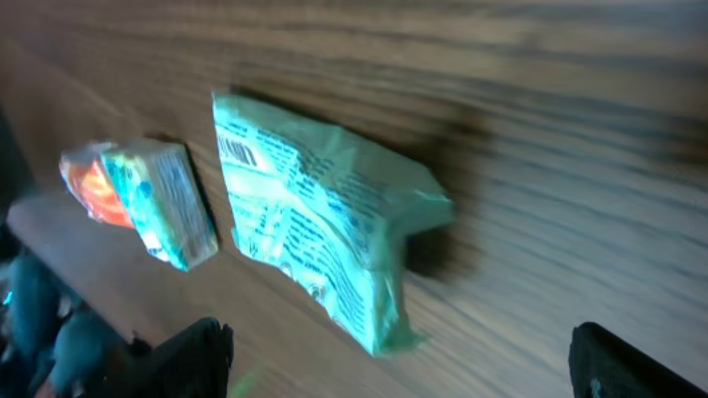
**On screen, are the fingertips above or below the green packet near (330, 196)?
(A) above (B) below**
(B)

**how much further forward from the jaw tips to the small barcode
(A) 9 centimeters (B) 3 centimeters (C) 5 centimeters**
(A)

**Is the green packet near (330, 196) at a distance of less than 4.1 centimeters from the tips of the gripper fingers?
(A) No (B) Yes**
(A)

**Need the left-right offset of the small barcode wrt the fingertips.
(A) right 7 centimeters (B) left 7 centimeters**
(B)

